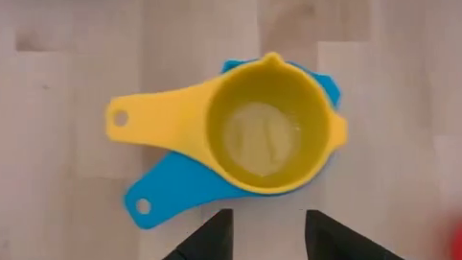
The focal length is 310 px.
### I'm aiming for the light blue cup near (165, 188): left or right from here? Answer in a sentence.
With respect to the fingers, the light blue cup near (165, 188) is located on the left.

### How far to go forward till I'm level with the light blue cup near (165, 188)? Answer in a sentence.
The fingertips would come level with the light blue cup near (165, 188) after a forward move of 3.2in.

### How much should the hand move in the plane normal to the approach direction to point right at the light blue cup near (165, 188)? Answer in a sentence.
Aligning the claw with the light blue cup near (165, 188) in the gripper's frame takes 2.3in to the left and 0.9in down.

